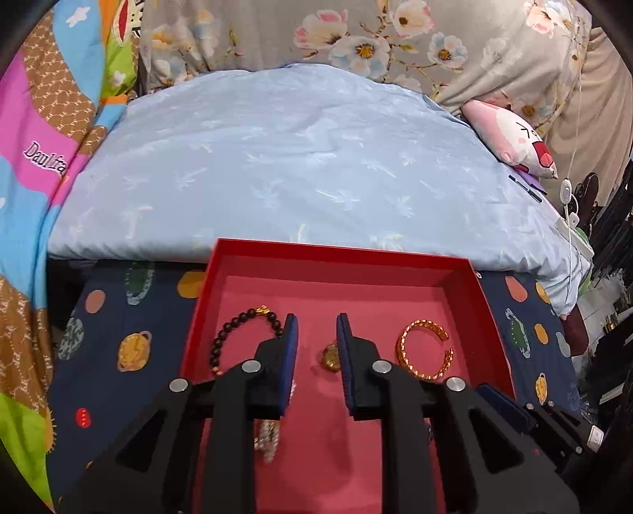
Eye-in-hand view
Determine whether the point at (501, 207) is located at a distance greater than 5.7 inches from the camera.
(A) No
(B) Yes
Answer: (B)
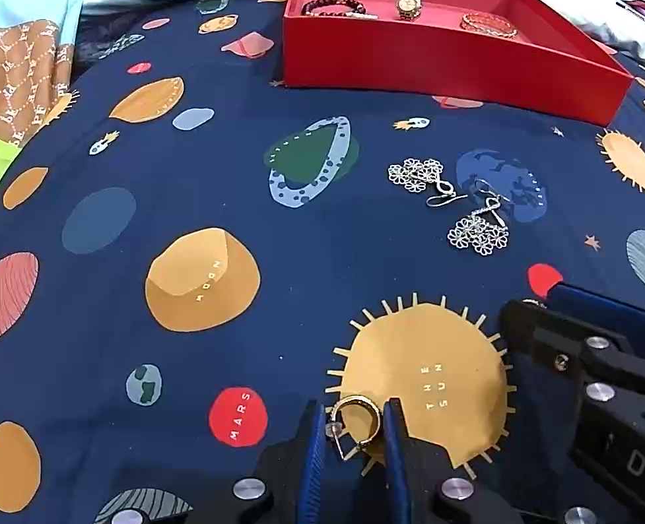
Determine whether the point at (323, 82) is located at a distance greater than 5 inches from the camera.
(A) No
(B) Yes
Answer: (B)
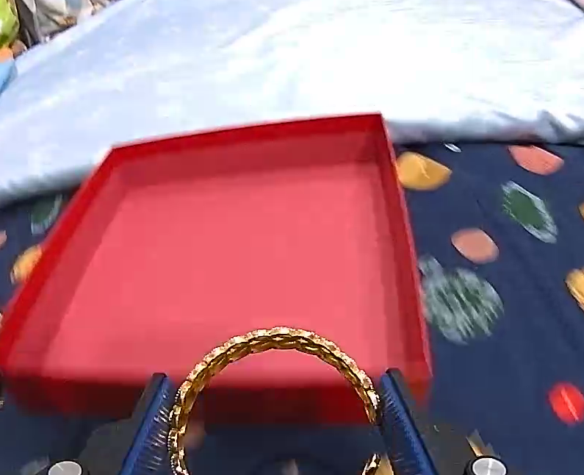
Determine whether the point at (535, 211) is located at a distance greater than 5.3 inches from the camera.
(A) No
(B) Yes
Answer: (B)
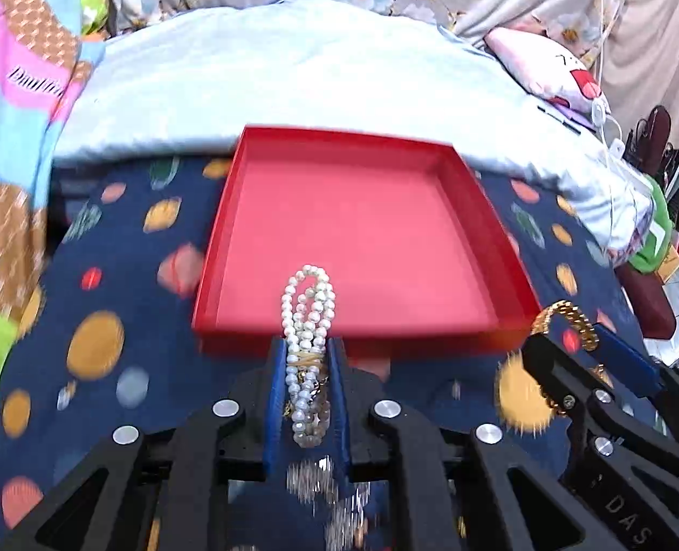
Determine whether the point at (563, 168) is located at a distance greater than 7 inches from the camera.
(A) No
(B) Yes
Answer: (B)
